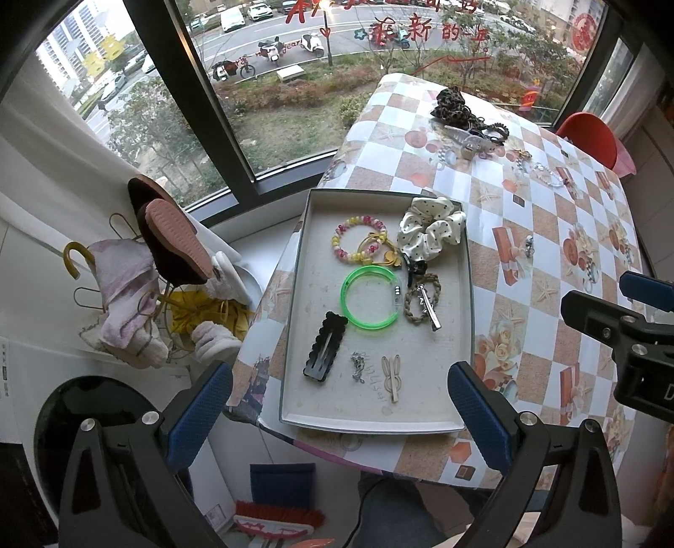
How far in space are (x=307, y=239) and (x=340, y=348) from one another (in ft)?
0.49

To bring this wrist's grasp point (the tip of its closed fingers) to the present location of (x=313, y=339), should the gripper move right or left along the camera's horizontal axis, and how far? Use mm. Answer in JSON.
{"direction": "left", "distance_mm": 31}

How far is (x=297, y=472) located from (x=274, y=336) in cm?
66.5

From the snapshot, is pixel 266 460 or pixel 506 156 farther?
pixel 266 460

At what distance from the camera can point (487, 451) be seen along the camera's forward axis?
0.223 ft

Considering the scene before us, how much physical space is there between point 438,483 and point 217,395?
30.8 cm

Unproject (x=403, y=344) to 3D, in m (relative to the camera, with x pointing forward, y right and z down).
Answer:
(0.299, 0.075, 0.068)

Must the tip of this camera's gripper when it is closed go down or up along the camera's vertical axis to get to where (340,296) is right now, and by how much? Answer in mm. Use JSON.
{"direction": "up", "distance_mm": 25}

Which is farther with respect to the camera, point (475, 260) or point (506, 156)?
point (506, 156)

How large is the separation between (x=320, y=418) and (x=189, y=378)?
78.0 cm

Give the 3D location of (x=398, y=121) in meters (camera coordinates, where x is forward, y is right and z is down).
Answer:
(0.419, 0.112, -0.321)

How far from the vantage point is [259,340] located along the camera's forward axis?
31.6 centimetres

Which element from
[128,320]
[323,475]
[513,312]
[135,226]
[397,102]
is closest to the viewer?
[513,312]

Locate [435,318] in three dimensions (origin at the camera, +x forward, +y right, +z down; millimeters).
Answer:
(289, 112, 35)

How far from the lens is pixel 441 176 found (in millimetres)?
376

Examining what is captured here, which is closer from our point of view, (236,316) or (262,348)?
(262,348)

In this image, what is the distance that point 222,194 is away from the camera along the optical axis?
0.86 metres

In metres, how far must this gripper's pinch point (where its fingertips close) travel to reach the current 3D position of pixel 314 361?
0.17

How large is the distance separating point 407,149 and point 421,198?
152 mm

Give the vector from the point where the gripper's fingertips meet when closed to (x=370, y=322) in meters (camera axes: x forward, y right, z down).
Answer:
(0.177, 0.036, 0.006)

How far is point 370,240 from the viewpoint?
336mm

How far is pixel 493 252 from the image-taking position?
13.12 inches

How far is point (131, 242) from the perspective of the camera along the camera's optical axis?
461 mm

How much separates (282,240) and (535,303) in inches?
34.82

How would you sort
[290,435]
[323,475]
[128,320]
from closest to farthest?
[290,435], [128,320], [323,475]

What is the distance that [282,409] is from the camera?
25.8cm

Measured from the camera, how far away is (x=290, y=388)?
0.29 m
